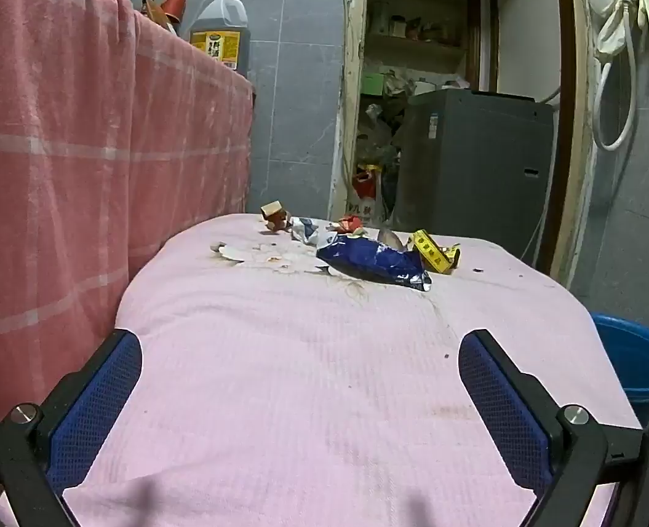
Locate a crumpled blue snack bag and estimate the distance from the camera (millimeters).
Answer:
(371, 264), 347 millimeters

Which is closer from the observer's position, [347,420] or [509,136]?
[347,420]

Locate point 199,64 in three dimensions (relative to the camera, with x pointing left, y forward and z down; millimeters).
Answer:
(160, 419, -256)

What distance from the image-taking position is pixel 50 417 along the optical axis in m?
0.062

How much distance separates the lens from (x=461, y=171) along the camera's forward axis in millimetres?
1244

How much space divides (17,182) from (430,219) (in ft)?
4.230

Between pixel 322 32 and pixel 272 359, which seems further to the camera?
pixel 322 32

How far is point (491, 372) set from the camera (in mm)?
94

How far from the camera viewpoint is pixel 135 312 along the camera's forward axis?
263 mm

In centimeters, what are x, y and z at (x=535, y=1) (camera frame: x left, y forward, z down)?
(-99.9, 120.3, -114.1)

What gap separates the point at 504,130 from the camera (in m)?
1.202

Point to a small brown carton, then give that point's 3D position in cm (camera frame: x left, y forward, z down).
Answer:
(274, 214), at (6.1, 45.9, -6.0)

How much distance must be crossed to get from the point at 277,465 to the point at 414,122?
1547 mm

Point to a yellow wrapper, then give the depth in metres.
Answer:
(436, 250), 0.398 metres

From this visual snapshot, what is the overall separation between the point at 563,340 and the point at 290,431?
240 mm

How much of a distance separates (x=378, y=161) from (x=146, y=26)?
66.84 inches

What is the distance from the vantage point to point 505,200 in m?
1.285

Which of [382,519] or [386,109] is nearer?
[382,519]

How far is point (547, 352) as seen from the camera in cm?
25.5

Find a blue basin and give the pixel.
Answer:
(639, 361)

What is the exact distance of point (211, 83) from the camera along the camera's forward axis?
483 mm
